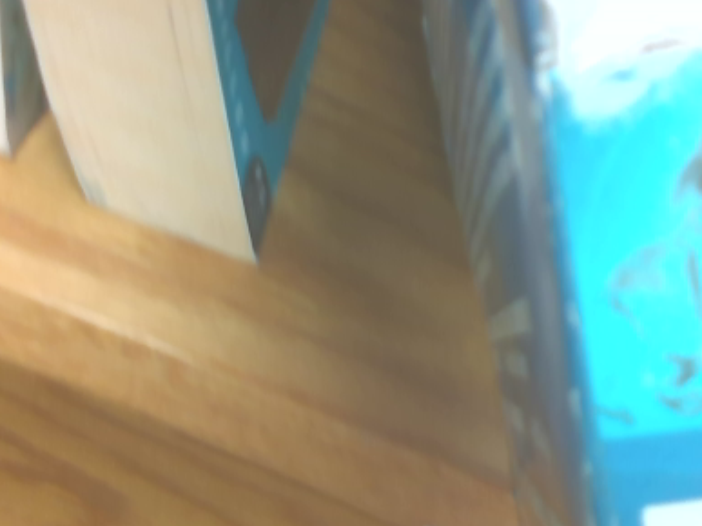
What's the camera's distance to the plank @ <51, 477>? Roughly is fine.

It's about 22 in away.

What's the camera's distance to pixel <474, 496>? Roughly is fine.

It's about 8 in away.

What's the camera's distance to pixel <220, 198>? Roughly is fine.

It's about 9 in away.

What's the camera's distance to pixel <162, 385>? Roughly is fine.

It's about 8 in away.

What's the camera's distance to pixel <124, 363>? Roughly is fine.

It's about 8 in away.

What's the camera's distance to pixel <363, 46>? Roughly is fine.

It's about 12 in away.

